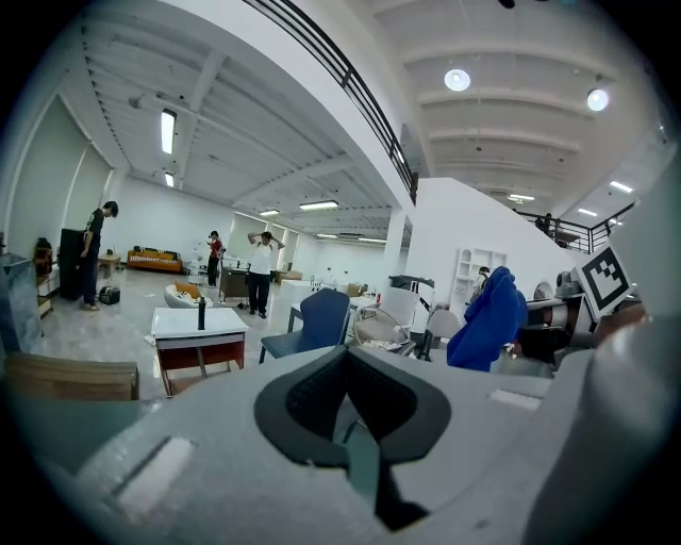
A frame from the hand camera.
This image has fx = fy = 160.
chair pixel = x=317, y=325
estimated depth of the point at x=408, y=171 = 3.39 m.
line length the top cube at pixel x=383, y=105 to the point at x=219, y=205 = Top cube not visible.
